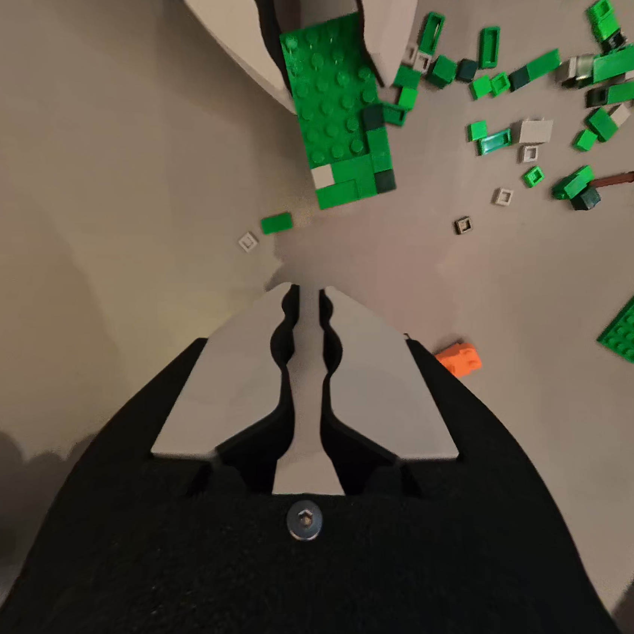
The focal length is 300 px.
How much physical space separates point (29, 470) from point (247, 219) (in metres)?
0.22

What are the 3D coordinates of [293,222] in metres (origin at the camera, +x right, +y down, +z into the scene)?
(-0.013, -0.052, 0.165)

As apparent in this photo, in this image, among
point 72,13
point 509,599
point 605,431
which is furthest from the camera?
point 605,431

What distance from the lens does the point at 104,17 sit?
0.13 meters

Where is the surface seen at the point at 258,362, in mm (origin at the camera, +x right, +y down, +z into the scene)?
(-17, 13, 86)

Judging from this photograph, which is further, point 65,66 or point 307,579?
point 65,66

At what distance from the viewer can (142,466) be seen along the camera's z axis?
0.197 ft

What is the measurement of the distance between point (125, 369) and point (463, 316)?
0.689 ft

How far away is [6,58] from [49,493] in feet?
0.82

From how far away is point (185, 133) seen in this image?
0.484 feet

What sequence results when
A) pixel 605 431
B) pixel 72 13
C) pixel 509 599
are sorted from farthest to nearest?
1. pixel 605 431
2. pixel 72 13
3. pixel 509 599

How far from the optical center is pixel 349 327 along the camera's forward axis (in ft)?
0.33

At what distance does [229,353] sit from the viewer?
3.48 inches

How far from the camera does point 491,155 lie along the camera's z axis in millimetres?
162

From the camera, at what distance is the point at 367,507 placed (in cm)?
5.2

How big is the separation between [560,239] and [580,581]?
0.610 ft

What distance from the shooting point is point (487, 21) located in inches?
5.66

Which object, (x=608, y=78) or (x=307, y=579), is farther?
(x=608, y=78)

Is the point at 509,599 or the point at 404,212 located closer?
the point at 509,599

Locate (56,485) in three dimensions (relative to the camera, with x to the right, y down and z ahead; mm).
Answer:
(-176, 113, 201)

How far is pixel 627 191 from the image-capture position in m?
0.17

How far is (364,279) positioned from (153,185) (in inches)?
4.89

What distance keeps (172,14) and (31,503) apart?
303 millimetres
